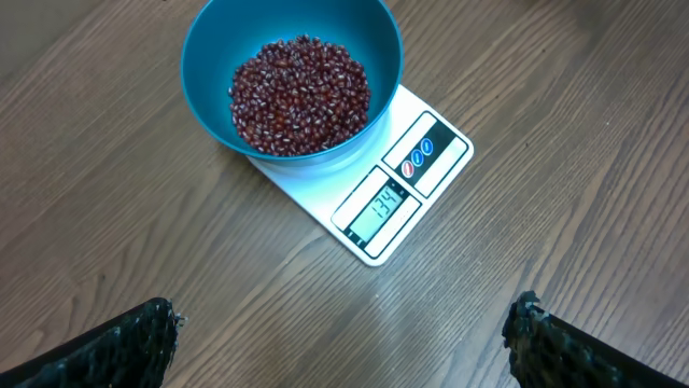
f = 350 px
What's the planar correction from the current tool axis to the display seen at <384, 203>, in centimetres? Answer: Move 3.6 centimetres right and 7.3 centimetres down.
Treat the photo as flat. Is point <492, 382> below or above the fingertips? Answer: In the photo, point <492, 382> is below the fingertips.
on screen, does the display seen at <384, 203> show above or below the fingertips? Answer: In the 2D image, the display seen at <384, 203> is above the fingertips.
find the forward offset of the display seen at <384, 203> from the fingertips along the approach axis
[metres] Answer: 0.209 metres forward.
